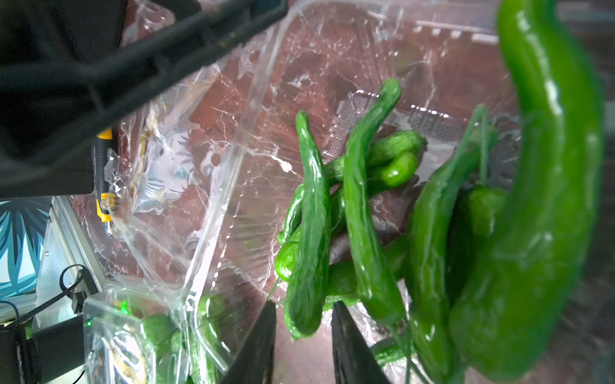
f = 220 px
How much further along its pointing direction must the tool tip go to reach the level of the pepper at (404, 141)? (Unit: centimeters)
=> around 3.9 centimeters
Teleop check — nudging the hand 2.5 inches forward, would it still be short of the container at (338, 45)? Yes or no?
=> yes
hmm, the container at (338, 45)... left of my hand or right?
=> right
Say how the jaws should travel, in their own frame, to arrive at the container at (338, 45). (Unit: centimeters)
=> 2.2 centimeters right, 10.3 centimeters up, 10.2 centimeters forward
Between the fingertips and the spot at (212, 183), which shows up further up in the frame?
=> the spot at (212, 183)
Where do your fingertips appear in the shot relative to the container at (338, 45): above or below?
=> below
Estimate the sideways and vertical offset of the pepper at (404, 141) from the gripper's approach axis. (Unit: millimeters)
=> 48 millimeters right, 61 millimeters up
